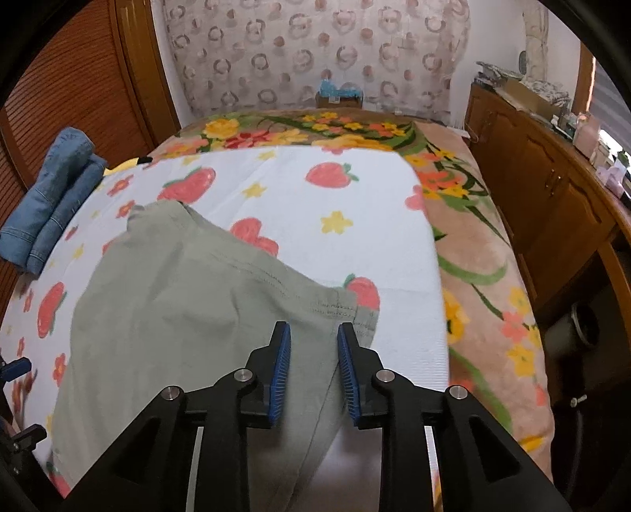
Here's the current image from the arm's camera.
the point at (208, 81) distance from lens (inches)	56
the point at (510, 387)-the point at (387, 67) closer to camera	point at (510, 387)
depth of the point at (194, 380) (inches)	5
Distance (the point at (128, 184), the point at (194, 380)) (inches)	14
distance the point at (266, 470) to the point at (387, 67) (inches)	77
farther object (the point at (266, 470) | the point at (128, 184))	point at (128, 184)
